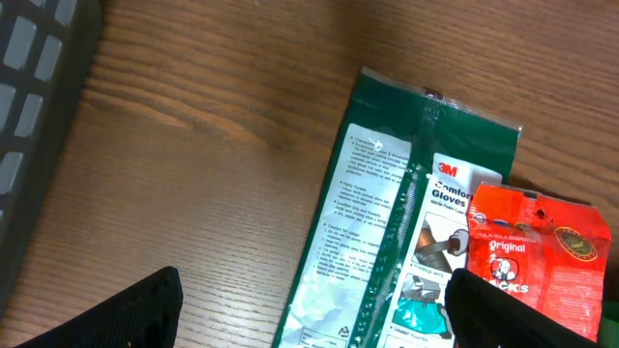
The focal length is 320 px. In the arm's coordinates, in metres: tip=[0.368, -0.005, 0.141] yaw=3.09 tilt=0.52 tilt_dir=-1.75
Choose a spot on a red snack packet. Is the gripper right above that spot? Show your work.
Red snack packet: pixel (540, 235)
Where the gripper would land: (293, 227)
Gap right in the image ≈ 0.179 m
Gap up in the image ≈ -0.002 m
Image right, in the arm's axes = (cos(yaw), sin(yaw)) = (cos(3.09), sin(3.09)) = (-0.999, 0.052)
Image up, in the arm's axes = (-sin(yaw), cos(yaw)) = (-0.052, -0.999)
Move = gap right * image right + gap up * image up = 0.179 * (-0.999, 0.052) + (-0.002) * (-0.052, -0.999) = (-0.179, 0.011) m
Goal = tip + move = (0.368, -0.005) + (-0.179, 0.011) = (0.189, 0.006) m
Length of the move = sqrt((-0.179)^2 + 0.011^2) = 0.179 m
Lined up (within 0.02 m)? 0.179 >= 0.02, so no
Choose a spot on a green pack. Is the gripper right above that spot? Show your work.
Green pack: pixel (420, 146)
Where the gripper would land: (293, 227)
Gap right in the image ≈ 0.098 m
Gap up in the image ≈ 0.065 m
Image right, in the arm's axes = (cos(yaw), sin(yaw)) = (cos(3.09), sin(3.09)) = (-0.999, 0.052)
Image up, in the arm's axes = (-sin(yaw), cos(yaw)) = (-0.052, -0.999)
Move = gap right * image right + gap up * image up = 0.098 * (-0.999, 0.052) + 0.065 * (-0.052, -0.999) = (-0.101, -0.060) m
Goal = tip + move = (0.368, -0.005) + (-0.101, -0.060) = (0.267, -0.065) m
Length of the move = sqrt((-0.101)^2 + (-0.060)^2) = 0.117 m
Lined up (within 0.02 m)? 0.117 >= 0.02, so no
